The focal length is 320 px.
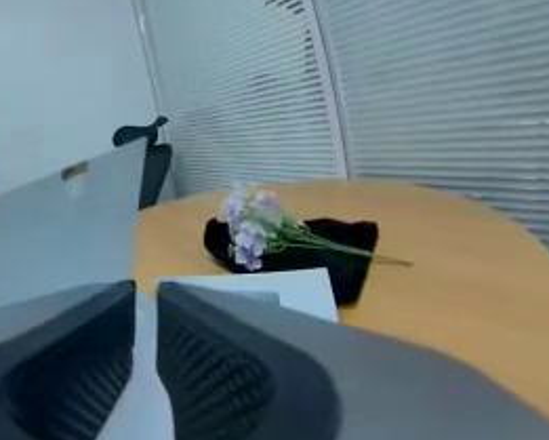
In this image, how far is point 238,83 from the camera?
116.0cm

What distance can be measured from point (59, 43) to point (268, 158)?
1358 mm

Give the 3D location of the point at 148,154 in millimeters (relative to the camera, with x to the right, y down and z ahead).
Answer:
(-559, -281, 1337)

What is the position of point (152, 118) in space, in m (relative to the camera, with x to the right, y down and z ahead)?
(-0.702, -0.585, 1.712)

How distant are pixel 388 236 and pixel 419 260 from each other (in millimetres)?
98

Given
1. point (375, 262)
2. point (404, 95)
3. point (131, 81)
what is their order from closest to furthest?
point (375, 262) < point (404, 95) < point (131, 81)

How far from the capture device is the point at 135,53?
5.150ft

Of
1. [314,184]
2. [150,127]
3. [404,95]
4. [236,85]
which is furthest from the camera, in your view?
[150,127]

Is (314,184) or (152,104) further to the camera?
(152,104)

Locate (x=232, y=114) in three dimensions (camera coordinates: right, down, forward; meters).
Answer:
(-0.157, -0.425, 1.257)

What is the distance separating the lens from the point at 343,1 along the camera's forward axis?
0.764m

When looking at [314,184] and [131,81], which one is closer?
[314,184]

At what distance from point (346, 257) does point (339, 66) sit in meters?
0.592

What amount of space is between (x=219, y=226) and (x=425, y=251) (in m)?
0.362

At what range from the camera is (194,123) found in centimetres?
146.7

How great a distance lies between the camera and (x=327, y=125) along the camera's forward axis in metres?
0.978

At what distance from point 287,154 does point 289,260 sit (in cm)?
66.1

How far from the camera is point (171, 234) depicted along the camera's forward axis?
30.03 inches

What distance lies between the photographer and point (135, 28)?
4.921 feet

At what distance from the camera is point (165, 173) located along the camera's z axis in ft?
4.211

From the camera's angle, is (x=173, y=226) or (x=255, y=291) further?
(x=173, y=226)

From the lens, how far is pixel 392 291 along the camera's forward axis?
1.573ft
